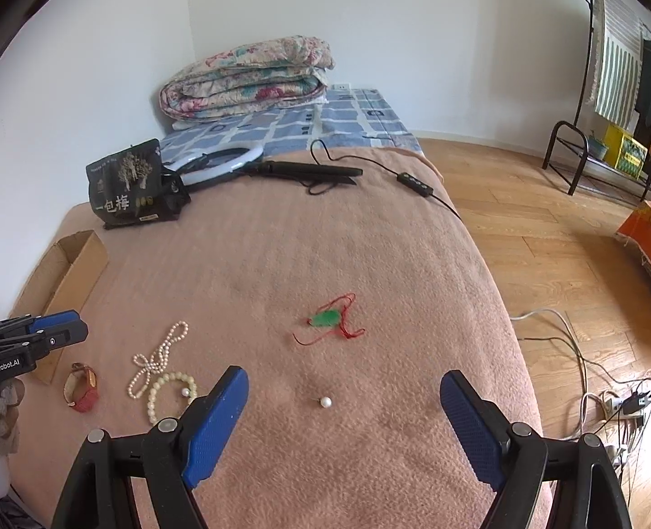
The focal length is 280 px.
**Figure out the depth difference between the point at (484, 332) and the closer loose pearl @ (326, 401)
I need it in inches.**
1.5in.

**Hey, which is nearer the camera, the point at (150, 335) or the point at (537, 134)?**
The point at (150, 335).

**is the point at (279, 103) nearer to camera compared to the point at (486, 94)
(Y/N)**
Y.

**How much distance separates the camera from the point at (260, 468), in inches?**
6.8in.

